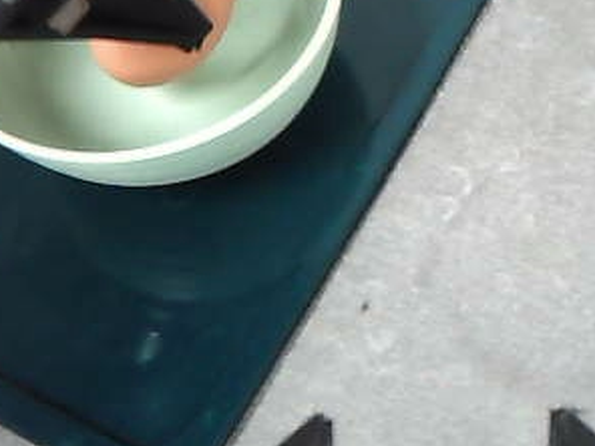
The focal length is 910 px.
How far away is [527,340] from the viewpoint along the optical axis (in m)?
0.294

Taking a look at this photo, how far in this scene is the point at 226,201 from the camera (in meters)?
0.330

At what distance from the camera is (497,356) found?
0.294 meters

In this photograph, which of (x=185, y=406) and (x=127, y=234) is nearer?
(x=185, y=406)

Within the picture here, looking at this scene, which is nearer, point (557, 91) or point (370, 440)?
point (370, 440)

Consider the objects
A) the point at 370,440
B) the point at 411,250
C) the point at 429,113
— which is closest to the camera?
the point at 370,440

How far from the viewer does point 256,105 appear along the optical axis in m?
0.275

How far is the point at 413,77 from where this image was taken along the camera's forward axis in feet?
1.101

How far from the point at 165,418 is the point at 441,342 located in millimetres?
91

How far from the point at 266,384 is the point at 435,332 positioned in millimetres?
58

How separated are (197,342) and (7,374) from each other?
6.2 cm

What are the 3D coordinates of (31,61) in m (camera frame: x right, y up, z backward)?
(-0.092, 0.057, -0.338)

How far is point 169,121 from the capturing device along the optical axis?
342 millimetres

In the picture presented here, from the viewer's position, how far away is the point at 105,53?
0.312 m

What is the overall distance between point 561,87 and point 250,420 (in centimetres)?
16.5

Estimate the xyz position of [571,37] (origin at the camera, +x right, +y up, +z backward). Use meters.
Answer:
(0.105, 0.072, -0.340)

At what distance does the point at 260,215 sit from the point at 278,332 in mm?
45

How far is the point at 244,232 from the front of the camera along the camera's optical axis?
0.324 metres

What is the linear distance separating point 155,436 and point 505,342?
0.380ft

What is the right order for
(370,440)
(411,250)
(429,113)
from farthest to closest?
1. (429,113)
2. (411,250)
3. (370,440)

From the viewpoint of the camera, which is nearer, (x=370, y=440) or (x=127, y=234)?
(x=370, y=440)

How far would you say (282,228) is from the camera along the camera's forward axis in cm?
32.2

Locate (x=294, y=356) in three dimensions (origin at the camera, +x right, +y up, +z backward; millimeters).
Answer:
(-1, -44, -305)
